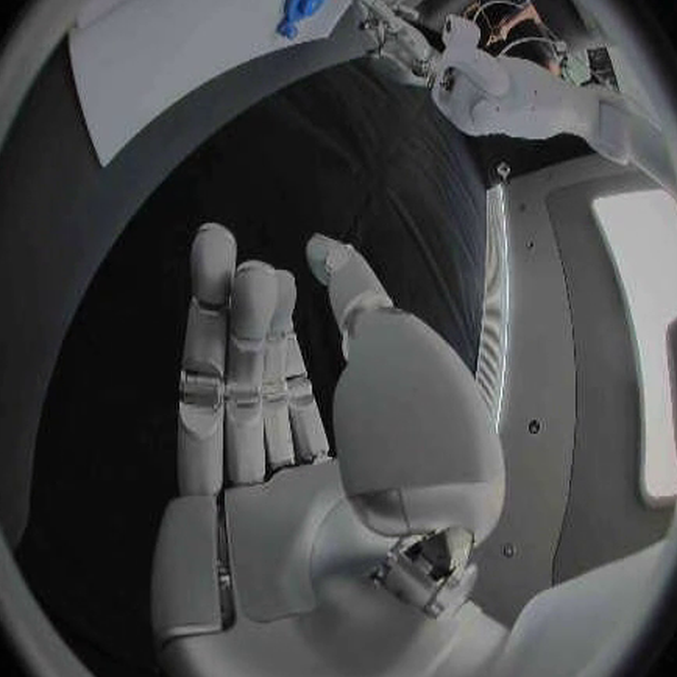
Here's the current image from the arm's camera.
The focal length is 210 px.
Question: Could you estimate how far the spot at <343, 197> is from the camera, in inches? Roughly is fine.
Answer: Maybe 28 in.

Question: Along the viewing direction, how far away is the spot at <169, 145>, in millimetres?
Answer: The depth is 156 mm.

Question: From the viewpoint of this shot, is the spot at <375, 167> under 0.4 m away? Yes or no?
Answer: No

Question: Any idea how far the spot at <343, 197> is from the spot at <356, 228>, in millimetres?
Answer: 106 mm

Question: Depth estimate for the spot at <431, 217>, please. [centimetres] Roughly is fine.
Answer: I'd say 107 cm.

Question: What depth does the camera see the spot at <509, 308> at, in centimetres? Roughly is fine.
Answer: The spot at <509, 308> sits about 132 cm away.

